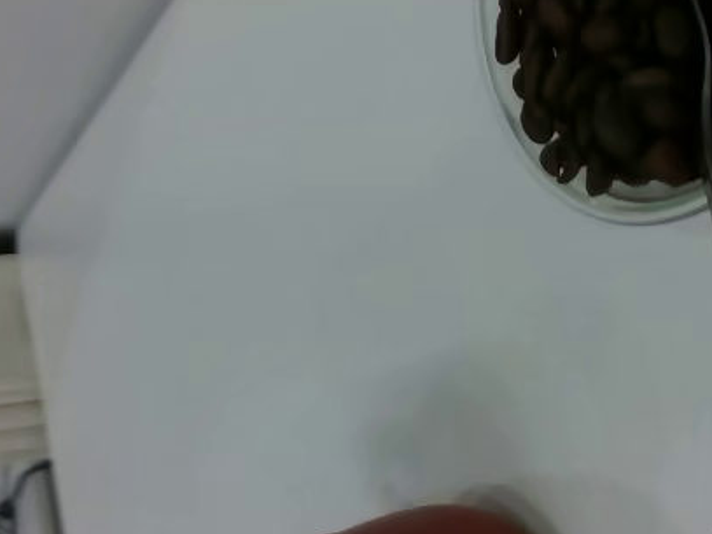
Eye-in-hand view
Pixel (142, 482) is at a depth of 69.8 centimeters.
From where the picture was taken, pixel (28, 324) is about 92.2 centimeters away.
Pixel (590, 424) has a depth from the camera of 31.1 centimeters.
